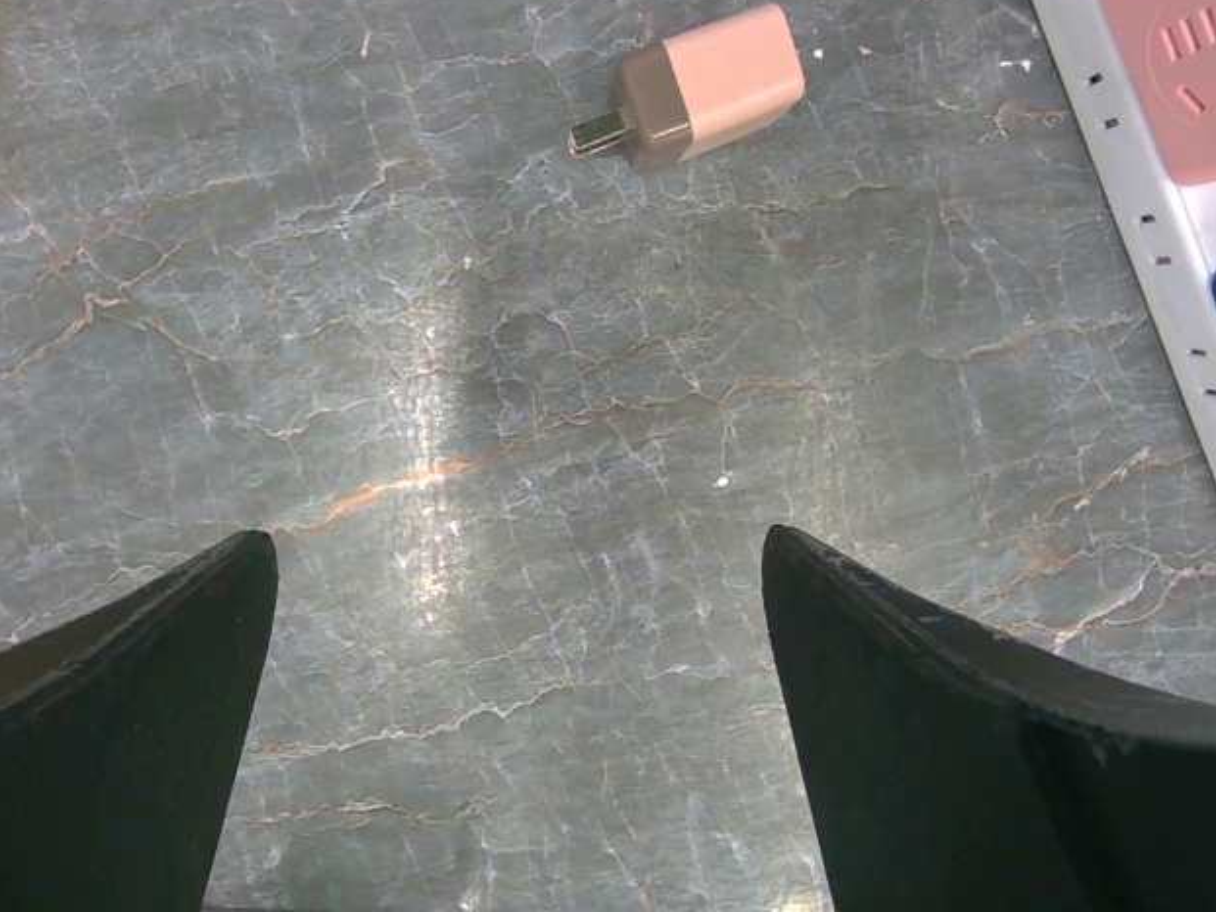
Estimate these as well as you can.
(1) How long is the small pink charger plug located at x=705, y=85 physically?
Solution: Approximately 0.061 m.
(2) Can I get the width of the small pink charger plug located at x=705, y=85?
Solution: Approximately 0.030 m.
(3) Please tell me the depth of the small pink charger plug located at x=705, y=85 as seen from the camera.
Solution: Approximately 0.215 m.
